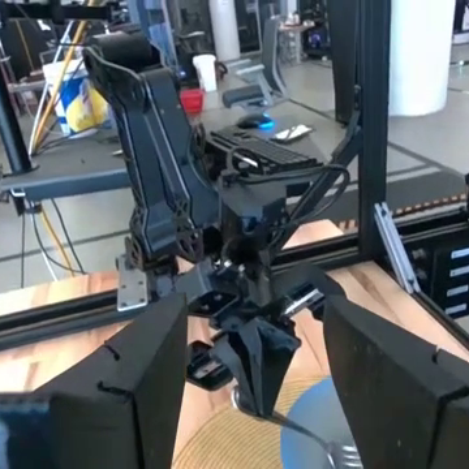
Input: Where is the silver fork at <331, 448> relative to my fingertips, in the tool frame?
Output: Right: 9.7 centimeters, then down: 27.8 centimeters, then forward: 22.0 centimeters
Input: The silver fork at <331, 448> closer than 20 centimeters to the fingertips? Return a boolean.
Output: False
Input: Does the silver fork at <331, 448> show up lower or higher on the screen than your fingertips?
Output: Lower
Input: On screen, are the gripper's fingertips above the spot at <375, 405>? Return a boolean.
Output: True
